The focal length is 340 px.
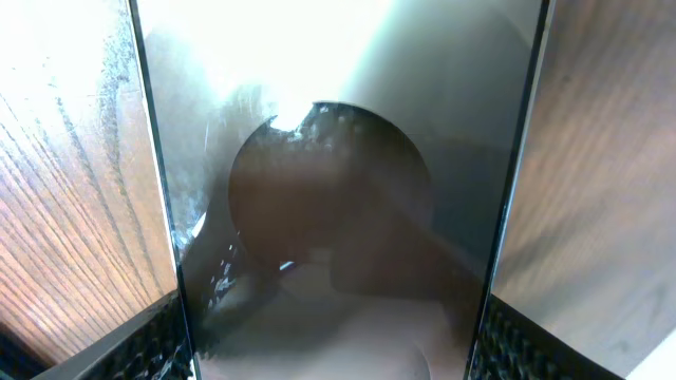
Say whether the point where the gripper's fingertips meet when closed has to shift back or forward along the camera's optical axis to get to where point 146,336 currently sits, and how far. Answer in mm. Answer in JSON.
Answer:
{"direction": "back", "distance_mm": 24}

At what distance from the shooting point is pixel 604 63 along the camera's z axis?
8.10 inches

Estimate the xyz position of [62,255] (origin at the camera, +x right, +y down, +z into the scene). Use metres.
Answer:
(-0.183, 0.043, 0.223)

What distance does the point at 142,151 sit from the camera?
0.190m

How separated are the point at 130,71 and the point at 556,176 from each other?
0.284 meters

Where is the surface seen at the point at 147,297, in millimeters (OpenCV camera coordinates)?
(-148, 82, 260)

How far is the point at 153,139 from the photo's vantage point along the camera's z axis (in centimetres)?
18.6

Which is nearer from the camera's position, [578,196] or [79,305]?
[79,305]

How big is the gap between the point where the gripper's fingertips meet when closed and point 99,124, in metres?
0.163

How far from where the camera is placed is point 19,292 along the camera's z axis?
23.5cm

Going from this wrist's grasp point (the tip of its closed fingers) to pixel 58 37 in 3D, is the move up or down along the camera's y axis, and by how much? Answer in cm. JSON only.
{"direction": "up", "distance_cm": 10.1}

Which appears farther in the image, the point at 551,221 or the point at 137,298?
the point at 551,221

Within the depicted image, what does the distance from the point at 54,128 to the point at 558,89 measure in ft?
0.936

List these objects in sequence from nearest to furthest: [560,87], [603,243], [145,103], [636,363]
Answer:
[145,103] < [560,87] < [603,243] < [636,363]

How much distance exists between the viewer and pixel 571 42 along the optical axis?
194 mm

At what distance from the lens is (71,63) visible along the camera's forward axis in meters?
0.157

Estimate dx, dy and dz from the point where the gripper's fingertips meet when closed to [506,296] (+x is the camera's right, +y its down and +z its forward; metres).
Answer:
(0.172, 0.075, 0.257)

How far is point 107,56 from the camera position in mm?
158

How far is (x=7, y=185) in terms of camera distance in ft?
0.615

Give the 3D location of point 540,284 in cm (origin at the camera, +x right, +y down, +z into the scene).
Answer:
(20.6, 9.7, 35.1)

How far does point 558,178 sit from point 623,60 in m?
0.088

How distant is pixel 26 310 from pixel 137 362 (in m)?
0.266

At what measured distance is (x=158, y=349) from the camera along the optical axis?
7.4 centimetres

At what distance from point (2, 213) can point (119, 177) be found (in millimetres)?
72

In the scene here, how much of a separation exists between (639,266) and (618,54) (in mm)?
277

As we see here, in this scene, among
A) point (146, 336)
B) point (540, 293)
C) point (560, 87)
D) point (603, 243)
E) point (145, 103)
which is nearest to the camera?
point (146, 336)

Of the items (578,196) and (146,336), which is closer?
(146,336)
